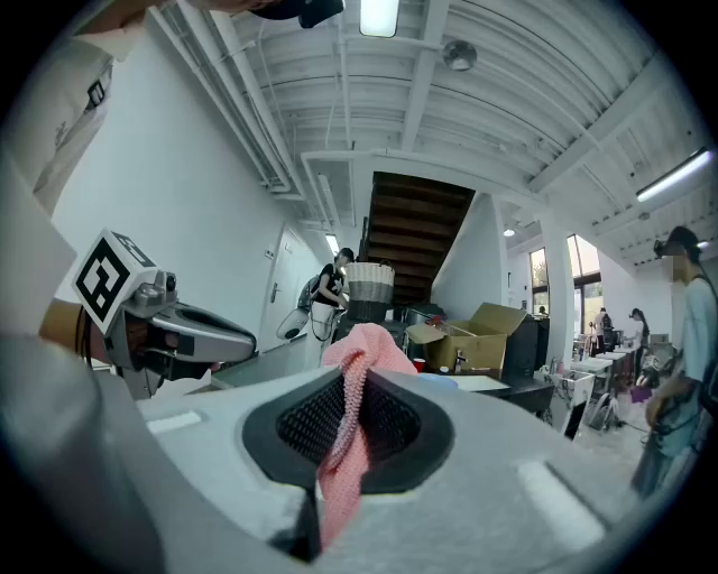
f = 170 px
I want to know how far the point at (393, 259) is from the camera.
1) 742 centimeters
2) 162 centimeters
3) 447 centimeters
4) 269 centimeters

4

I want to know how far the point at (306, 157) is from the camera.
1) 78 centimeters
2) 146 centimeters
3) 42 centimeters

2

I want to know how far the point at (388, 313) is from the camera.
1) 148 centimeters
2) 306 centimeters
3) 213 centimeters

3

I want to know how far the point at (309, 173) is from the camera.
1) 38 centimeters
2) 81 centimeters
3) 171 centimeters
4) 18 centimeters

3

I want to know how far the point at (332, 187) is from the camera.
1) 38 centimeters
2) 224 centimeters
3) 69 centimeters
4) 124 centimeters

2

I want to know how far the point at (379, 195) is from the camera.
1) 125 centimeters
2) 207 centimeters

2

